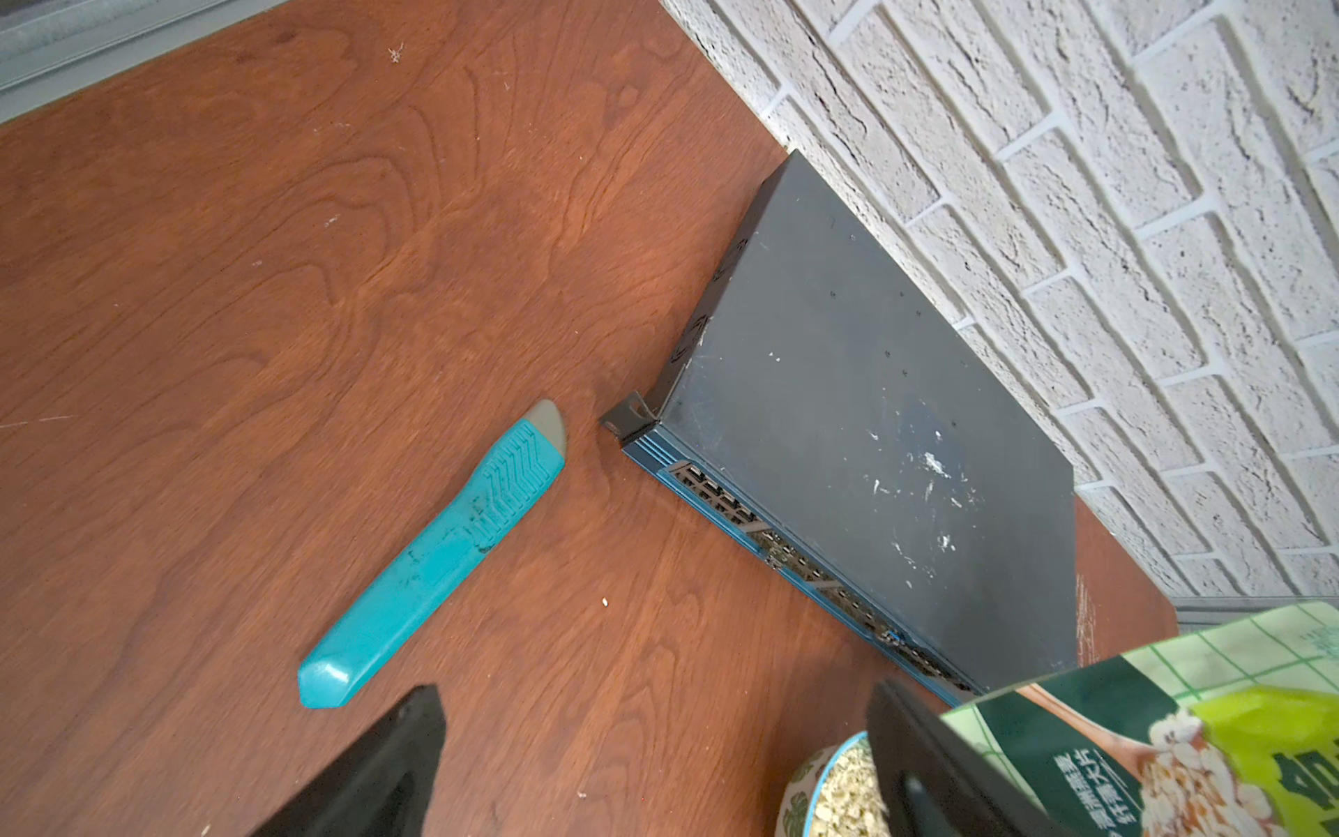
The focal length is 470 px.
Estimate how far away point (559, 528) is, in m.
0.258
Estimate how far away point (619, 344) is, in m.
0.308
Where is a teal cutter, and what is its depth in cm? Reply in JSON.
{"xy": [518, 469], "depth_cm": 24.1}
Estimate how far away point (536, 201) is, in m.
0.305
